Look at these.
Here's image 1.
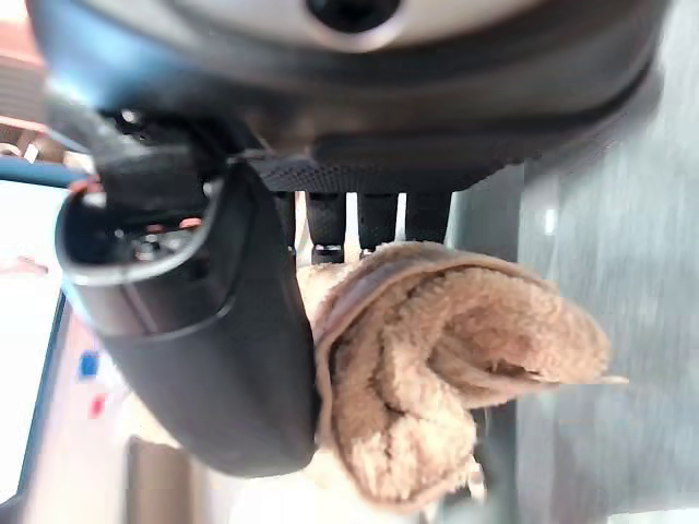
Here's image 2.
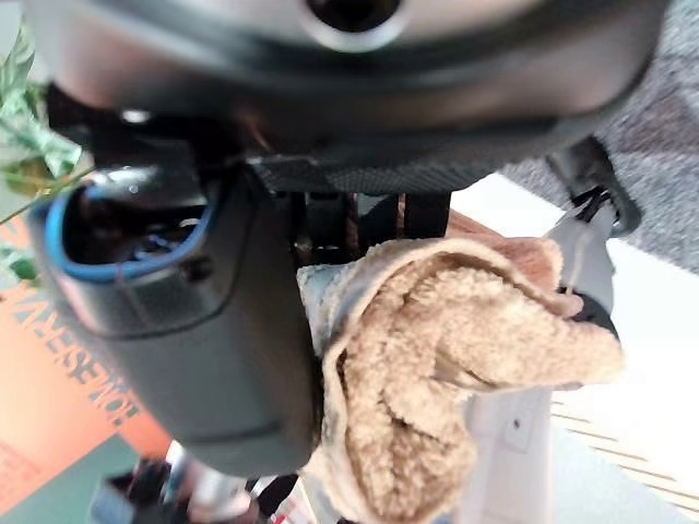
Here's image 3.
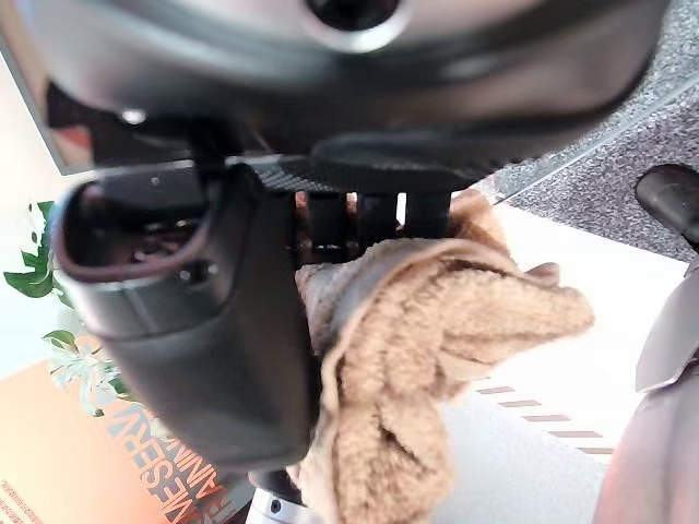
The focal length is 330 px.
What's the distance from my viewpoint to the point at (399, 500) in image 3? 0.088m
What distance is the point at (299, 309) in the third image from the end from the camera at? 0.077m
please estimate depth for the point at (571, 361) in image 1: 0.082m
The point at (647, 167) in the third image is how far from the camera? 0.471m
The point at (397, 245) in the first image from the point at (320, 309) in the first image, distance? 0.027m
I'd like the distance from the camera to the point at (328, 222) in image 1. 0.141m
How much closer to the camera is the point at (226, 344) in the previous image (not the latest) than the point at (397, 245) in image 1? 0.026m
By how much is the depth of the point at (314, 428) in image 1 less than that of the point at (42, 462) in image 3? 0.892m
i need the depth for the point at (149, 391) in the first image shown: 0.065m
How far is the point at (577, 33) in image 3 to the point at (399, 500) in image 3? 0.103m
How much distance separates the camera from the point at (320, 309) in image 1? 0.090m
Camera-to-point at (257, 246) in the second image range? 0.065m
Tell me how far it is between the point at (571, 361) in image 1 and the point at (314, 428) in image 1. 0.067m
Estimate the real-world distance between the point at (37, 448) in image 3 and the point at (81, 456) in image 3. 0.123m
